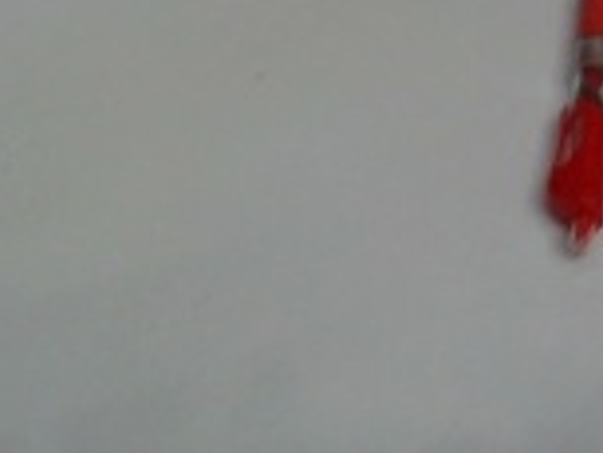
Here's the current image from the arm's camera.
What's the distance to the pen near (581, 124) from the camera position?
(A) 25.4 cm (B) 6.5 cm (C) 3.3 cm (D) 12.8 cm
(A) 25.4 cm
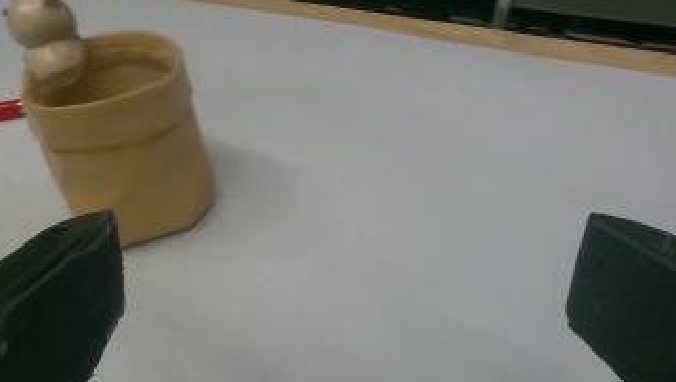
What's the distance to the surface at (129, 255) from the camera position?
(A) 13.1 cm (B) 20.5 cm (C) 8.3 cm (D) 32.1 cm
(B) 20.5 cm
